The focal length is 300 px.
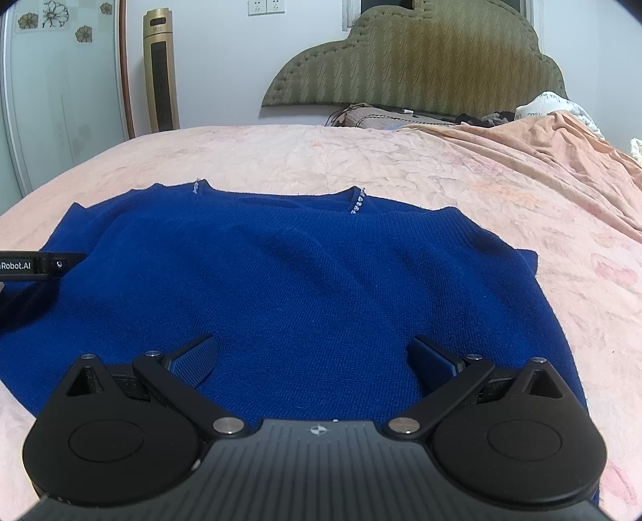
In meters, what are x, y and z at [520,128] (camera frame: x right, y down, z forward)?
(0.525, -0.364, 0.580)

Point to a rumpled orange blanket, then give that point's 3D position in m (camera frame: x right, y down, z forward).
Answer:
[541, 136], at (0.536, -0.317, 0.513)

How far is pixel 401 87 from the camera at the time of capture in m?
1.218

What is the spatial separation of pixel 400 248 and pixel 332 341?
0.085m

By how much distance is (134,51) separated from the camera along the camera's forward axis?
1006 millimetres

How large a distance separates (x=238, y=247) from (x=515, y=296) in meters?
0.173

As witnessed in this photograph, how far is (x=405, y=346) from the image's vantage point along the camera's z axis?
142mm

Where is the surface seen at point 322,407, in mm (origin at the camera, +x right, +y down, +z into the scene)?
(2, 61, 120)

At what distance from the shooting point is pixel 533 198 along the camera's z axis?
0.325 m

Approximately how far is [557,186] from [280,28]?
4.385 ft

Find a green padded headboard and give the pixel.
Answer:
[421, 60]

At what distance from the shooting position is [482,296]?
153mm

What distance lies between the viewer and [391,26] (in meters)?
1.025

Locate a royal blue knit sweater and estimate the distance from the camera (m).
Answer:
(304, 273), 0.174 m

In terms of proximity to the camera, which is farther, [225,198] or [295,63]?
[295,63]

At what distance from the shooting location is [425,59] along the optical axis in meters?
1.122

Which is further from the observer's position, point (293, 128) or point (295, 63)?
point (295, 63)

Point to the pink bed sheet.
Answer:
(361,156)

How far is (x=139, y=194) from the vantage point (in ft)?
0.945

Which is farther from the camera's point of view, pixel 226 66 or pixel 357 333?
pixel 226 66

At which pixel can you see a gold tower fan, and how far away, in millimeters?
(160, 67), 909 millimeters

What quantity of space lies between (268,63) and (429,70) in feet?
2.555
